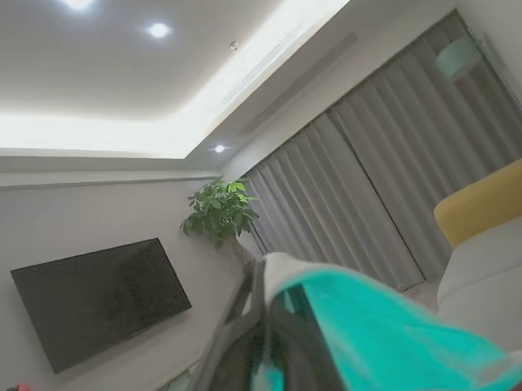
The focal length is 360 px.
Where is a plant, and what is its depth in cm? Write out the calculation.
Position in the image: (218, 212)
Endpoints: (188, 201), (253, 220)
Span in pixels = sqrt((253 - 188)**2 + (220 - 201)**2) = 68 px
Physical span ~ 73.7 cm
Depth = focal length * physical span / span in pixels = 360 * 73.7 / 68 = 390.2 cm
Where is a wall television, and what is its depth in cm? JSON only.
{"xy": [102, 299], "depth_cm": 265.1}
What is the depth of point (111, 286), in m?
2.76
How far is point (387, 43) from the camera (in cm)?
341.9
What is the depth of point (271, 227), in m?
4.42
